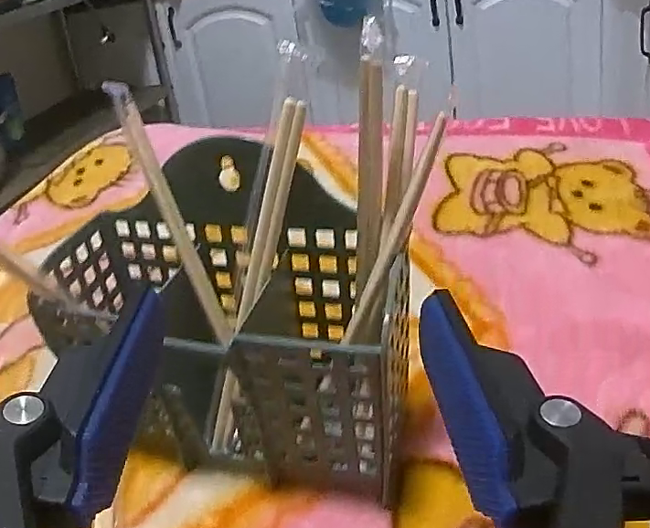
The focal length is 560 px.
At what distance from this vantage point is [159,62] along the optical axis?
5.059ft

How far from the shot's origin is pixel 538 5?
4.009 ft

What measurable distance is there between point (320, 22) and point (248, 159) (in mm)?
1282

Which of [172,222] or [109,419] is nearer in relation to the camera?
[109,419]

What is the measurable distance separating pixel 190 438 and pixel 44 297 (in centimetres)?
10.5

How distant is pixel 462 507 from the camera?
0.836 ft

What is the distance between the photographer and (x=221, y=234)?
287mm

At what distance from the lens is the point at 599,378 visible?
30.4cm

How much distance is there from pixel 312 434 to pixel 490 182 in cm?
35.4

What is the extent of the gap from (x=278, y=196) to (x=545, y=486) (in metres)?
0.200

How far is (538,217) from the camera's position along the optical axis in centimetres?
45.7

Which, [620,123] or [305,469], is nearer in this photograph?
[305,469]

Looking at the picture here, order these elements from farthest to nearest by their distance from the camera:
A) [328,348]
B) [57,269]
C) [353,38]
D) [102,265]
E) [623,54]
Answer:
[353,38], [623,54], [102,265], [57,269], [328,348]

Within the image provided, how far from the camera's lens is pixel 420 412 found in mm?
311

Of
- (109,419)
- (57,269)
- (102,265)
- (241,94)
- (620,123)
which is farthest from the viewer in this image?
(241,94)

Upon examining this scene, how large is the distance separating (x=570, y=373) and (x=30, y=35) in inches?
67.87

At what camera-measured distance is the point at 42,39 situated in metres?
1.505

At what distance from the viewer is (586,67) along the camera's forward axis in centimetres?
127.2

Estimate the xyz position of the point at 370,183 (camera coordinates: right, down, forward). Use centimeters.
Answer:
(2.0, -3.5, 24.5)

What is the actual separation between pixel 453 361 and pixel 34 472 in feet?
0.239

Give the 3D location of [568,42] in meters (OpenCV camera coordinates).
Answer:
(0.631, -0.537, 1.253)

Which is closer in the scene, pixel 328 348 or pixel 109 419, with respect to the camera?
pixel 109 419

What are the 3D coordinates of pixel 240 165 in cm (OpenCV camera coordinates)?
(-4.0, -4.7, 26.4)
